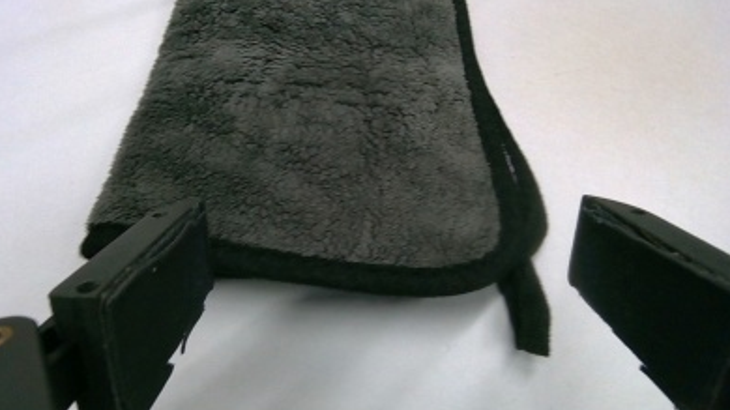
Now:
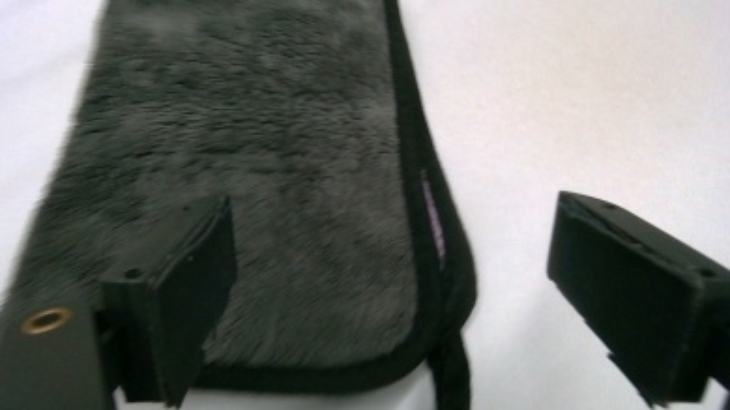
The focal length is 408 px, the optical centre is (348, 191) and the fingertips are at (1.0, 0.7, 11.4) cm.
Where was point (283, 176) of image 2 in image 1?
[368, 109]
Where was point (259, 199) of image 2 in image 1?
[347, 126]
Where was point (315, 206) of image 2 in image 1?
[399, 136]
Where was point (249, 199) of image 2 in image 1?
[337, 125]
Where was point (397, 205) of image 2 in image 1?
[474, 142]
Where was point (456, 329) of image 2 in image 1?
[529, 255]
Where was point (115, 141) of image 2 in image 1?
[207, 66]
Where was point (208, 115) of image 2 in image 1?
[294, 55]
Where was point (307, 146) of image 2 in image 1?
[389, 88]
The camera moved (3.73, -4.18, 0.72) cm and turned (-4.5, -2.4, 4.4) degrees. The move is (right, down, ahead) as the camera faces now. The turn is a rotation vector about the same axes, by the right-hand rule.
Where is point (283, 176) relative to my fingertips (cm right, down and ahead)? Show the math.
Same point in image 1: (368, 109)
Lens distortion: small
Corrected for the turn = (368, 109) rotated by (4.5, 2.4, -4.4) degrees = (378, 73)
Disparity in y = 73 - 176 = -103 px
Pixels from centre = 73 - 191 = -118 px
Depth = (focal length * move down - pixels from centre * move ahead) / disparity = (408 * (-4.18) - (-118) * 0.72) / (-103) = (-1705.44 - (-84.96)) / (-103) = -1620.48 / (-103) = 15.7 cm
Right of the camera = (x - centre x) * depth / focal length = (283 - 348) * 15.7 / 408 = -2.5 cm
Down from the camera = (y - centre y) * depth / focal length = (176 - 191) * 15.7 / 408 = -0.6 cm
Offset = (right, down, depth) - fingertips = (-2.5, -0.6, 15.7) - (1.0, 0.7, 11.4) = (-3.5, -1.3, 4.3) cm
Between the fingers? no
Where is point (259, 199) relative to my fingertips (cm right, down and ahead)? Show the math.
Same point in image 1: (347, 126)
Lens distortion: small
Corrected for the turn = (347, 126) rotated by (4.5, 2.4, -4.4) degrees = (358, 92)
Disparity in y = 92 - 199 = -107 px
Pixels from centre = 92 - 191 = -99 px
Depth = (focal length * move down - pixels from centre * move ahead) / disparity = (408 * (-4.18) - (-99) * 0.72) / (-107) = (-1705.44 - (-71.28)) / (-107) = -1634.16 / (-107) = 15.3 cm
Right of the camera = (x - centre x) * depth / focal length = (259 - 348) * 15.3 / 408 = -3.3 cm
Down from the camera = (y - centre y) * depth / focal length = (199 - 191) * 15.3 / 408 = 0.3 cm
Offset = (right, down, depth) - fingertips = (-3.3, 0.3, 15.3) - (1.0, 0.7, 11.4) = (-4.3, -0.4, 3.9) cm
Between the fingers? no
